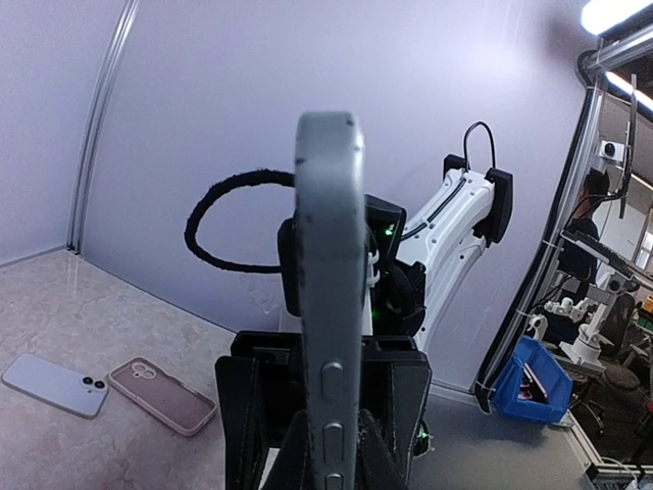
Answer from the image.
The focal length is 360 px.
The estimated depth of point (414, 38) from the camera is fifty-eight centimetres.
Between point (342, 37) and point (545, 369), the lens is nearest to point (342, 37).
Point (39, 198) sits sixty-one centimetres from the camera.
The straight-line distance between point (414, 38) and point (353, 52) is twelve centimetres.
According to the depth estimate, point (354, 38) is sixty centimetres from the camera.
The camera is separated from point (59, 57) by fifty-two centimetres.
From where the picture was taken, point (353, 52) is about sixty-one centimetres away.
